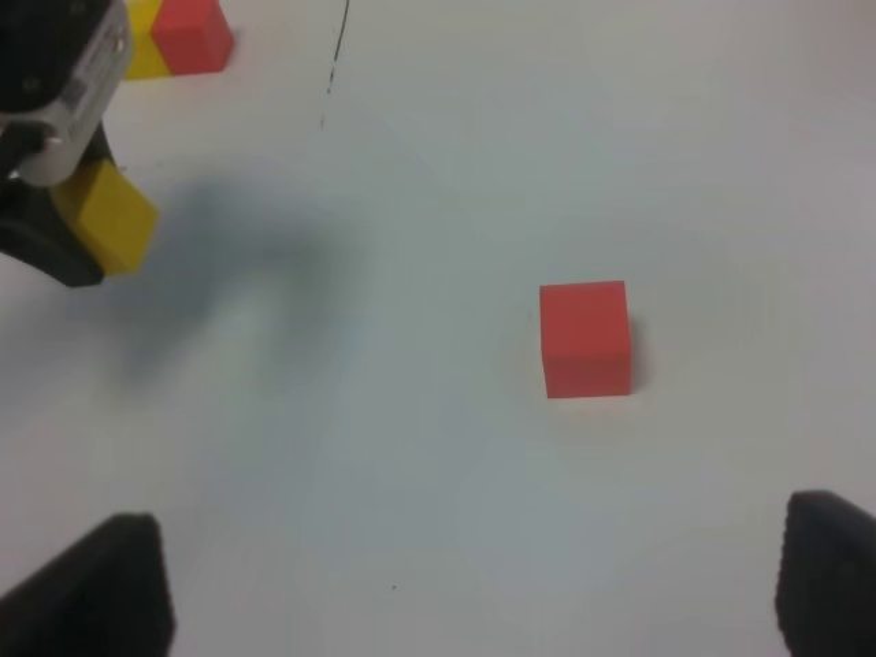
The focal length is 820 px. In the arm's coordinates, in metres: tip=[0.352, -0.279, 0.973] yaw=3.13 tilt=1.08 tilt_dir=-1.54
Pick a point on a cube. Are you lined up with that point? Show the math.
Cube: pixel (110, 219)
Spot straight below the gripper: below the image
Offset right in the image ≈ -0.142 m
Offset up in the image ≈ 0.192 m
Image right, in the arm's axes = (cos(yaw), sin(yaw)) = (cos(3.13), sin(3.13)) = (-1.000, 0.012)
Image up, in the arm's axes = (-sin(yaw), cos(yaw)) = (-0.012, -1.000)
Move = offset right × image right + offset up × image up = -0.142 × (-1.000, 0.012) + 0.192 × (-0.012, -1.000) = (0.140, -0.194) m
New position = tip + move = (0.352, -0.279) + (0.140, -0.194) = (0.492, -0.473) m
Length of the move = √(0.140² + (-0.194)²) = 0.239 m
Lined up (within 0.02 m)? 0.239 ≥ 0.02, so no
